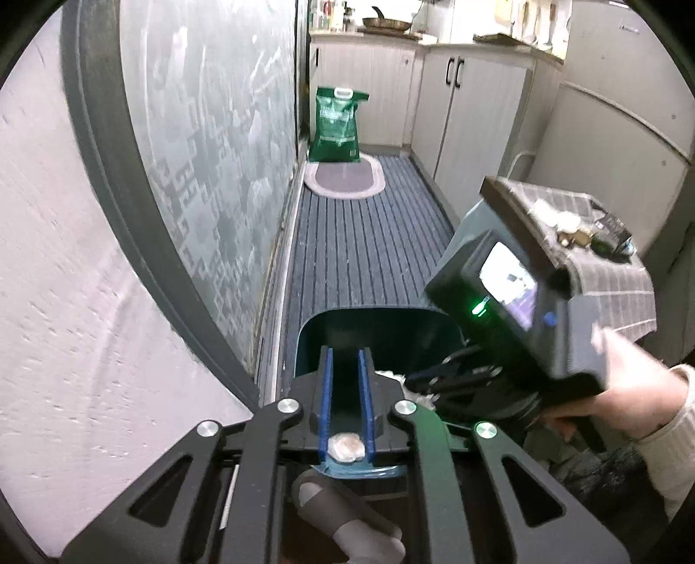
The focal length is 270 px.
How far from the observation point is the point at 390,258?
2.798 ft

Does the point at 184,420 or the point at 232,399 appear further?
the point at 232,399

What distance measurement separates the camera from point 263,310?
53.2 centimetres

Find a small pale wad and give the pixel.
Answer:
[345,447]

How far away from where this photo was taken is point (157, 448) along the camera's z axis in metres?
0.10

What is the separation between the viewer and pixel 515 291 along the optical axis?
0.412 feet

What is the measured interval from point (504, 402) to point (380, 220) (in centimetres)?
92.7

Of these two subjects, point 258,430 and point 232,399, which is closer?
point 258,430

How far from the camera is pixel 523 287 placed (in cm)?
13.0

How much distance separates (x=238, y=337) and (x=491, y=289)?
363 millimetres

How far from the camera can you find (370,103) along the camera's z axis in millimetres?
1185

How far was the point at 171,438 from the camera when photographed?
0.374ft

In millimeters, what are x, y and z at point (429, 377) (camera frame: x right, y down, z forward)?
(73, 77, 210)

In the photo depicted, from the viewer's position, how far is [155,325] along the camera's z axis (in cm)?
11.9

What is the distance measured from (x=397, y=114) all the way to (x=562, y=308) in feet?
4.86

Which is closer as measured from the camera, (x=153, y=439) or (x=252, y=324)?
(x=153, y=439)

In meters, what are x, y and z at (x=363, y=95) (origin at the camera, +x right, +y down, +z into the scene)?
(0.099, -1.011, 1.139)

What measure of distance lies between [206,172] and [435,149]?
1.11 m
